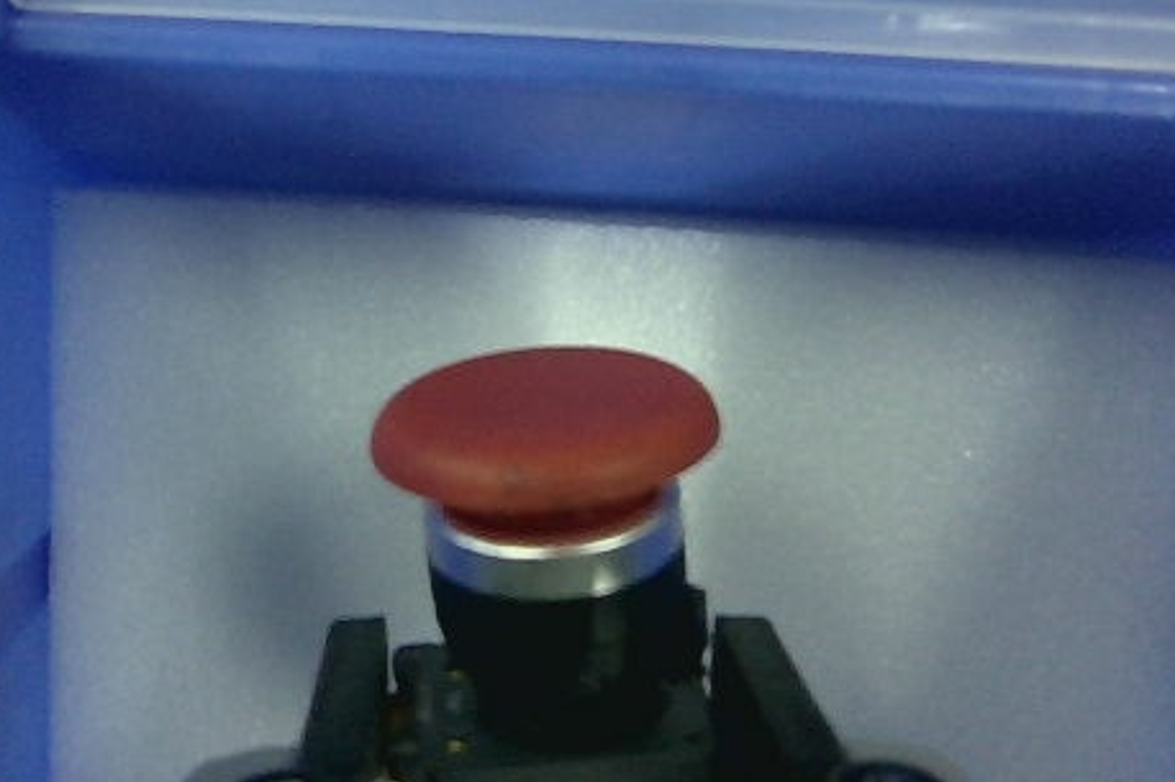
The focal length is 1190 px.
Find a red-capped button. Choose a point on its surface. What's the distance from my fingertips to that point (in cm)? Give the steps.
Where the fingertips would meet: pixel (549, 688), depth: about 16.0 cm
Red-capped button: pixel (534, 444), depth: about 13.3 cm
Forward = object depth - fingertip depth = 13.3 - 16.0 = -2.7 cm
Right of the fingertips: about -0.4 cm
Down from the fingertips: about -3.7 cm
Distance = sqrt(forward^2 + right^2 + down^2) = sqrt((-2.7)^2 + (-0.4)^2 + (-3.7)^2) = 4.6 cm
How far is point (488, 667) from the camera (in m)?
0.139
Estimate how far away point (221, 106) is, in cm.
14.7
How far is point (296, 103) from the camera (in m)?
0.145
